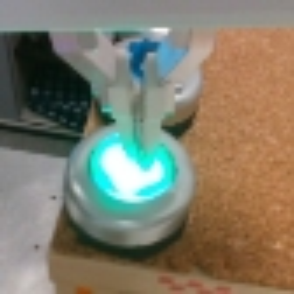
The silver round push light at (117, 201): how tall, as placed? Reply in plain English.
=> The silver round push light at (117, 201) rises 4.0 cm from the table.
